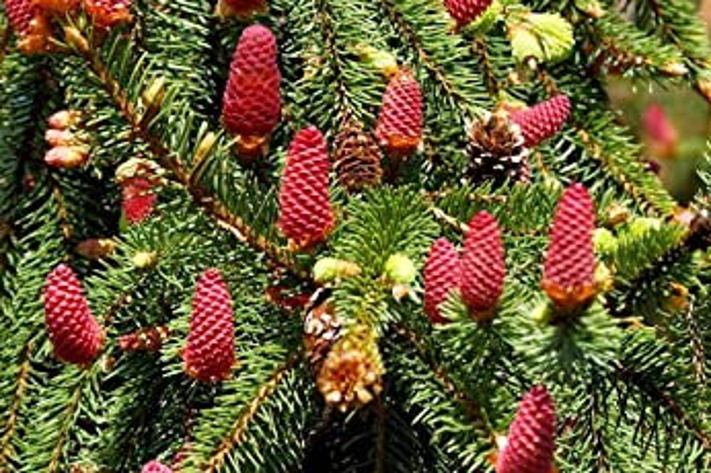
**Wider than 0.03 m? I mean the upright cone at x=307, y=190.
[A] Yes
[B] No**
[B] No

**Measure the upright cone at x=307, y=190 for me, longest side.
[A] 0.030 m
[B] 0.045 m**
[B] 0.045 m

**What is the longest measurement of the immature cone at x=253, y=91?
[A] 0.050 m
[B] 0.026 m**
[A] 0.050 m

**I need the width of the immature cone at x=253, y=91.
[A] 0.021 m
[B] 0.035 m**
[A] 0.021 m

